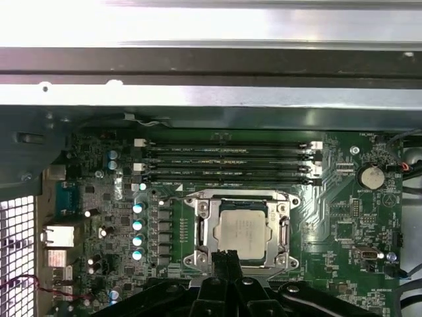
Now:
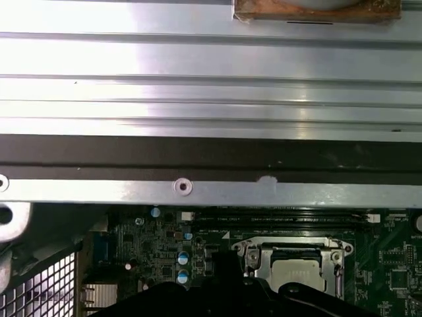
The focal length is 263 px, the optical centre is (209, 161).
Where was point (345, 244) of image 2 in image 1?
[292, 197]
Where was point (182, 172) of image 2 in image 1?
[45, 78]
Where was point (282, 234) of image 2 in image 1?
[232, 186]
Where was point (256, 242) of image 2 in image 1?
[207, 193]
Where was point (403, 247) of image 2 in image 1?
[349, 200]
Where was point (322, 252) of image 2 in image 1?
[268, 203]
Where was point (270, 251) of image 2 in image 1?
[219, 201]
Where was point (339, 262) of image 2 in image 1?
[285, 213]
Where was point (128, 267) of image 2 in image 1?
[88, 215]
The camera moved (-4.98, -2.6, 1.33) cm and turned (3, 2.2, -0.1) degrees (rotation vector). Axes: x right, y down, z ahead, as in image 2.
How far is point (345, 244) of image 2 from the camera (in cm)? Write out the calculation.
In image 1: (292, 197)
Lens distortion: small
Corrected for the turn = (292, 197) rotated by (-3, -2.2, 0.1) degrees = (282, 211)
Parallax in x = 282 - 345 = -63 px
Pixels from centre = 282 - 209 = 73 px
Depth = (focal length * move right - pixels from centre * move ahead) / parallax = (263 * (-4.98) - 73 * 1.33) / (-63) = (-1309.74 - 97.09) / (-63) = -1406.83 / (-63) = 22.3 cm
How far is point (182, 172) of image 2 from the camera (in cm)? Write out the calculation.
In image 1: (45, 78)
Lens distortion: small
Corrected for the turn = (45, 78) rotated by (-3, -2.2, 0.1) degrees = (33, 91)
Parallax in x = 33 - 182 = -149 px
Pixels from centre = 33 - 209 = -176 px
Depth = (focal length * move right - pixels from centre * move ahead) / parallax = (263 * (-4.98) - (-176) * 1.33) / (-149) = (-1309.74 - (-234.08)) / (-149) = -1075.66 / (-149) = 7.2 cm
